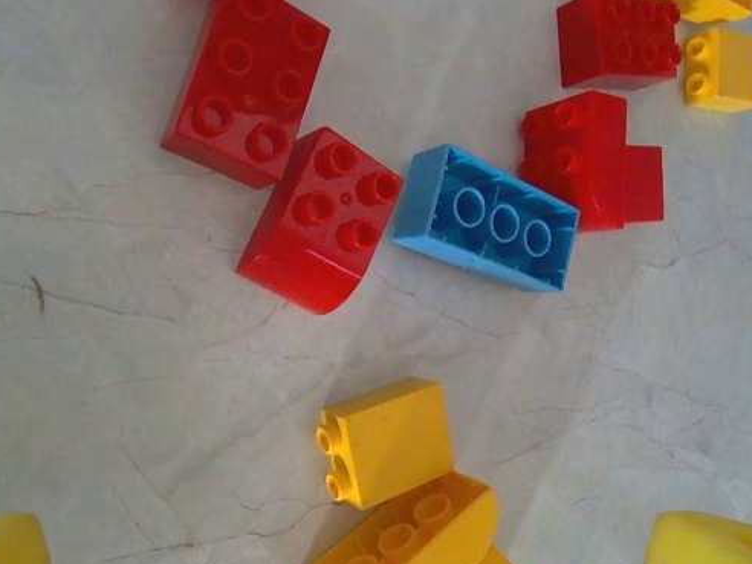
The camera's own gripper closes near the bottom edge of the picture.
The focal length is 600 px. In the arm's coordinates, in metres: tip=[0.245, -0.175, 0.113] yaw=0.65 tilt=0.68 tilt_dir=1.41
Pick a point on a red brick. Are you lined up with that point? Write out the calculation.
Red brick: pixel (321, 216)
Spot straight below the gripper: (180, 436)
Offset right in the image ≈ 0.035 m
Offset up in the image ≈ 0.064 m
Image right, in the arm's axes = (cos(yaw), sin(yaw)) = (cos(0.65), sin(0.65)) = (0.796, 0.605)
Image up, in the arm's axes = (-sin(yaw), cos(yaw)) = (-0.605, 0.796)
Move = offset right × image right + offset up × image up = 0.035 × (0.796, 0.605) + 0.064 × (-0.605, 0.796) = (-0.011, 0.072) m
Target = tip + move = (0.245, -0.175) + (-0.011, 0.072) = (0.234, -0.103) m
Length of the move = √((-0.011)² + 0.072²) = 0.073 m
Lined up (within 0.02 m)? 0.073 ≥ 0.02, so no
